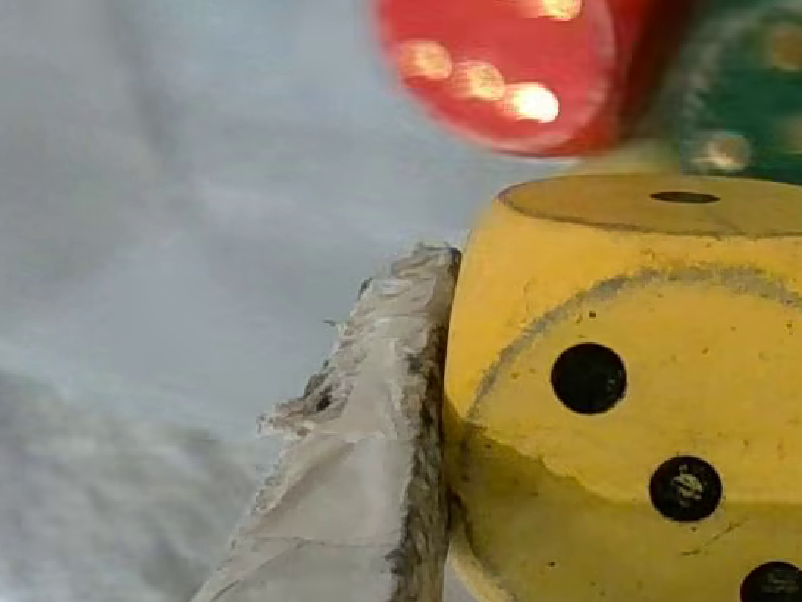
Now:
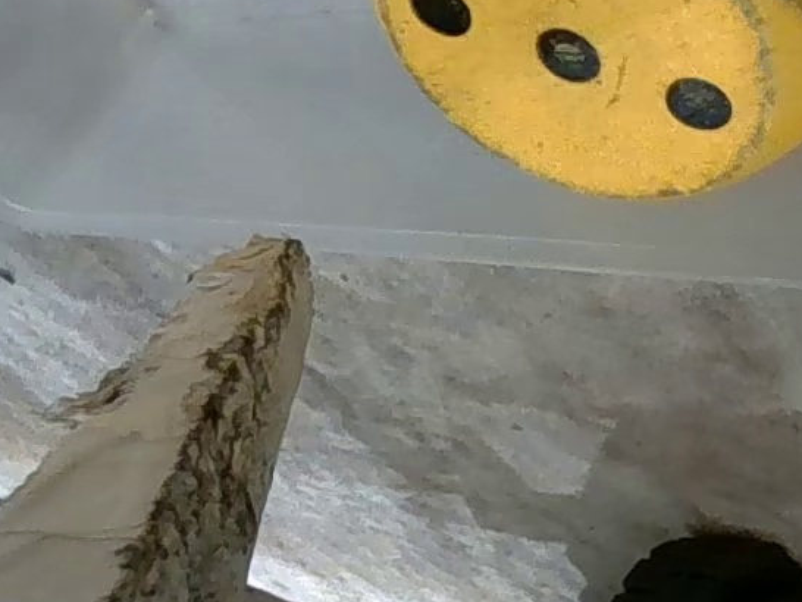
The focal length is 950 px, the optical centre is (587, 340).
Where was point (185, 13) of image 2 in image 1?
[212, 199]
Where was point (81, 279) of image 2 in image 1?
out of view
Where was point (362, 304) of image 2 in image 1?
[262, 497]
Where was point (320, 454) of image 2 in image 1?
out of view
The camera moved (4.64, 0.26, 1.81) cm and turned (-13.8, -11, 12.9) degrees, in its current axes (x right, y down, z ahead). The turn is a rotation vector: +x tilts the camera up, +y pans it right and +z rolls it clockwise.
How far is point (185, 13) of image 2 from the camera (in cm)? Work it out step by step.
In image 1: (212, 199)
Lens distortion: small
Without the rotation = (212, 199) rotated by (13.8, 11, -12.9) degrees = (348, 39)
Shift in x = 348 - 185 = 163 px
Pixels from centre = 348 - 587 = -239 px
Depth = (focal length × move right - pixels from centre × move ahead) / shift = (950 × 4.64 - (-239) × 1.81) / 163 = (4408 - (-432.59)) / 163 = 4840.59 / 163 = 29.7 cm
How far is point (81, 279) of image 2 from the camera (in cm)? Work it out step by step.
In image 1: out of view, so can't triangulate
Estimated depth ≈ 51.8 cm
